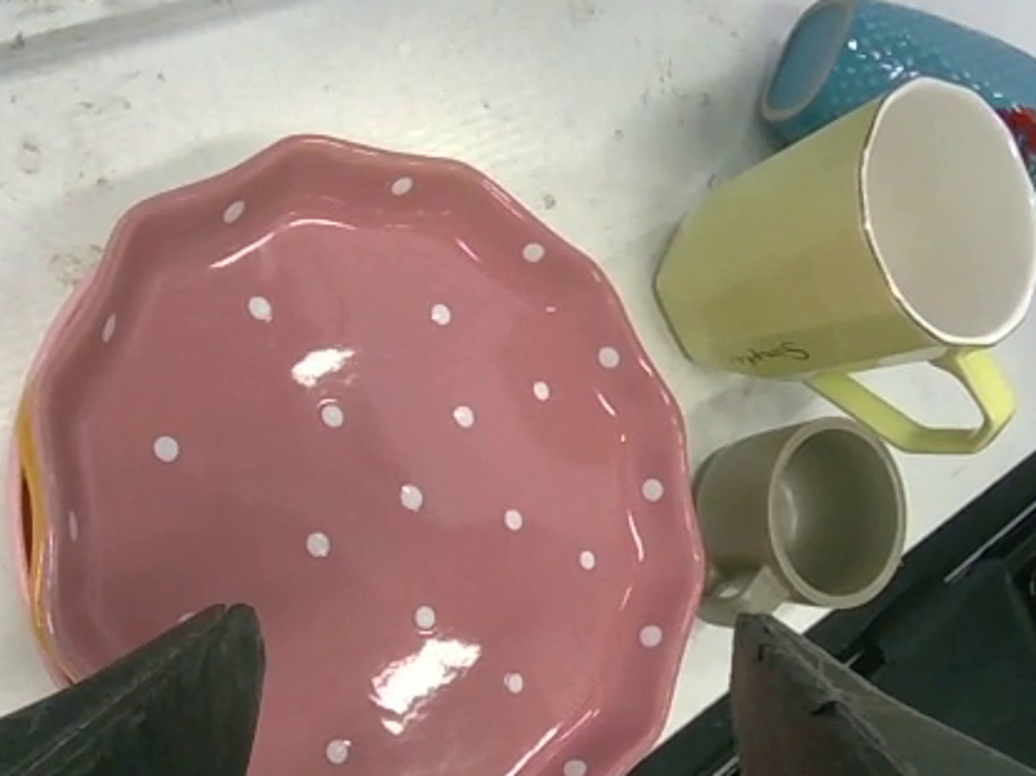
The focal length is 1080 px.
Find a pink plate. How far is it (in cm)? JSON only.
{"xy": [348, 432], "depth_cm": 28.8}
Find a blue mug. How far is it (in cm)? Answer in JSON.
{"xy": [864, 46], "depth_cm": 38.8}
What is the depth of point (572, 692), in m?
0.315
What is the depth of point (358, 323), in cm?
29.5
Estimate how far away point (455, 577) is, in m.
0.300
